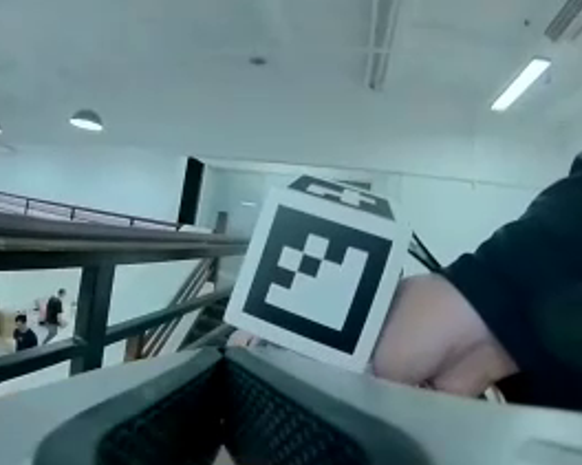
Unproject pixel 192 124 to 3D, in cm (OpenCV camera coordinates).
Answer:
(-166.7, -186.5, 533.8)

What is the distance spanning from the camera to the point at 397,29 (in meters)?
3.364

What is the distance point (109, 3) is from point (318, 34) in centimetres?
279.6

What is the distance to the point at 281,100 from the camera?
16.870 feet

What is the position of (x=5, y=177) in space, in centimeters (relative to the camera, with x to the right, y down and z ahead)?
(-654.7, -112.8, 587.5)

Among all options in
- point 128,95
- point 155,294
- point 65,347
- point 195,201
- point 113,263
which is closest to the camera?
point 65,347

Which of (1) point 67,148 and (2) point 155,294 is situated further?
(1) point 67,148

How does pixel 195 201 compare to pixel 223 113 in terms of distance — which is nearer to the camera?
pixel 223 113

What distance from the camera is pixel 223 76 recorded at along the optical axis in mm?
5204

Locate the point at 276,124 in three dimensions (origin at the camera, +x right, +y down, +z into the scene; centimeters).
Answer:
(-20.3, -174.4, 519.3)

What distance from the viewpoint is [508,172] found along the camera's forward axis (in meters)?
4.716

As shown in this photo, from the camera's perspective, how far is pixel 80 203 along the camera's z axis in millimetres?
5787

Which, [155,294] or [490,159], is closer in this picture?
[155,294]

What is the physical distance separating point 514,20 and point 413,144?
7.430ft

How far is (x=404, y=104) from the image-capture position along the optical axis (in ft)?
16.125

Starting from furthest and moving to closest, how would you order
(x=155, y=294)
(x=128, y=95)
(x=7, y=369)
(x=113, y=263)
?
(x=128, y=95) > (x=155, y=294) > (x=113, y=263) > (x=7, y=369)

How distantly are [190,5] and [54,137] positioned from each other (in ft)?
14.437

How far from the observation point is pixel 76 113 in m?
4.185

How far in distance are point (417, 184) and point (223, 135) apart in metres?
3.196

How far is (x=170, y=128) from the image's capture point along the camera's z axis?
17.670ft

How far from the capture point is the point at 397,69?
4.456 metres

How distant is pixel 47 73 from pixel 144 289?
4.970 meters

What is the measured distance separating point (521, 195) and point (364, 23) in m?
3.407
